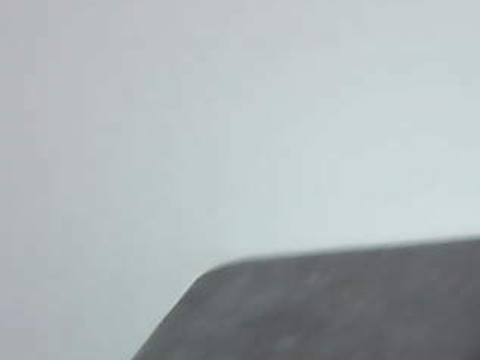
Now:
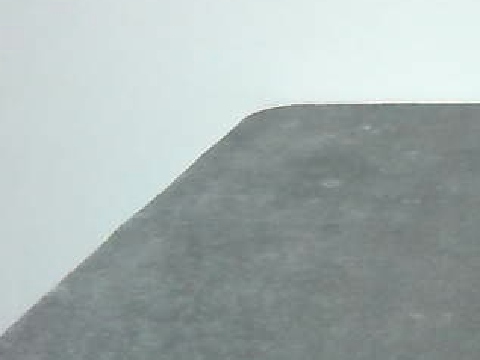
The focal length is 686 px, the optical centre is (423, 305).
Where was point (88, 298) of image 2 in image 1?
out of view
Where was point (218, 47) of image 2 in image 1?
[167, 215]
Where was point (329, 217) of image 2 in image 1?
out of view
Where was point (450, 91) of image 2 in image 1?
[387, 234]
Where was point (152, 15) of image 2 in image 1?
[101, 192]
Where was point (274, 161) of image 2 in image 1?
[229, 322]
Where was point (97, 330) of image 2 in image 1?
out of view
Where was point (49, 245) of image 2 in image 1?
out of view
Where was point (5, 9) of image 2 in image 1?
out of view
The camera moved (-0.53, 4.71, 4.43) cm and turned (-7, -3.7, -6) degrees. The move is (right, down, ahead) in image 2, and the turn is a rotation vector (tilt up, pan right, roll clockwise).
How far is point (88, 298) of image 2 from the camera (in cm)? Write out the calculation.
In image 1: out of view, so can't triangulate
Depth by eye ≈ 40.6 cm
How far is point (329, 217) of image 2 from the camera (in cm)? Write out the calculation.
In image 1: out of view, so can't triangulate
Depth by eye ≈ 49.2 cm
